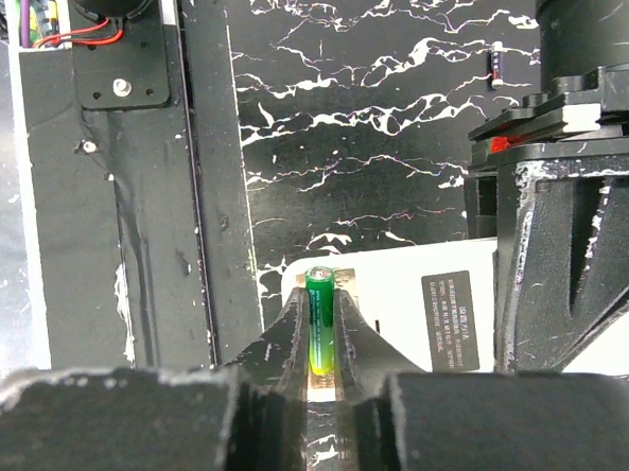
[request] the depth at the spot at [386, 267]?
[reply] roughly 14.6 centimetres
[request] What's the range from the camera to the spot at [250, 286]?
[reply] roughly 35.4 centimetres
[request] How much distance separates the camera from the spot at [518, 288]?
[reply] roughly 12.8 centimetres
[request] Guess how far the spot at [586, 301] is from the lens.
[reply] roughly 13.1 centimetres
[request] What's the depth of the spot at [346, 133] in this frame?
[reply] roughly 37.4 centimetres
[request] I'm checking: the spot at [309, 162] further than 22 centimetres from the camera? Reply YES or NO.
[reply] YES
